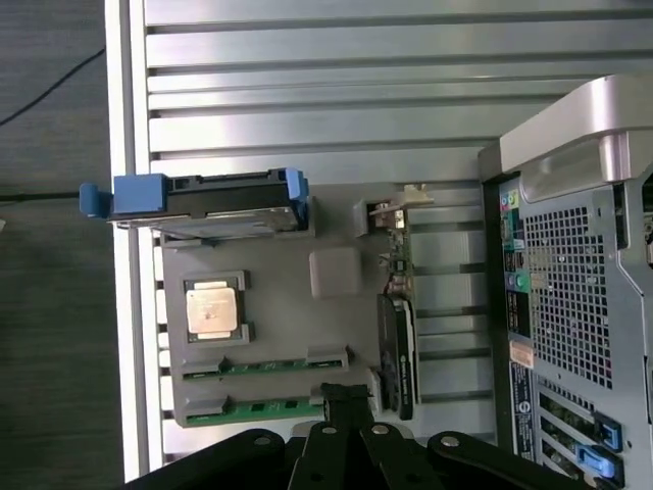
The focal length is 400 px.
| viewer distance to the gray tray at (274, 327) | 364 millimeters |
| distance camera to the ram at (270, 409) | 348 millimeters |
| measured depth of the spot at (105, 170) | 1226 millimeters |
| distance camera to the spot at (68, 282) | 1209 millimeters |
